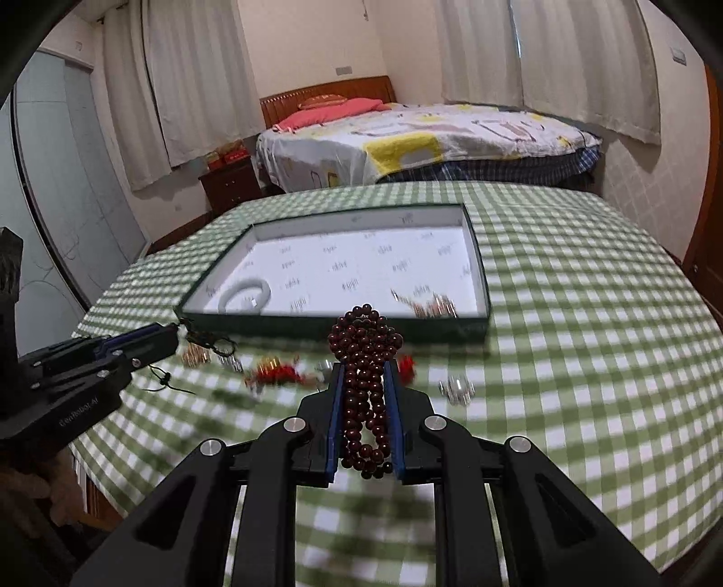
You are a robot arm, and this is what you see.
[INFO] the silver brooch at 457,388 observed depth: 18.0 cm.
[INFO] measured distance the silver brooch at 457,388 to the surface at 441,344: 4.5 cm.
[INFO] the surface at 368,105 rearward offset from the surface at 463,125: 109.6 cm.
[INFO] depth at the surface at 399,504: 13.1 cm.
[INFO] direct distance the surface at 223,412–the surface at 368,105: 240.3 cm.
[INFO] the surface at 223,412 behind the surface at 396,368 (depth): 8.4 cm.
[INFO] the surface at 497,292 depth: 24.9 cm.
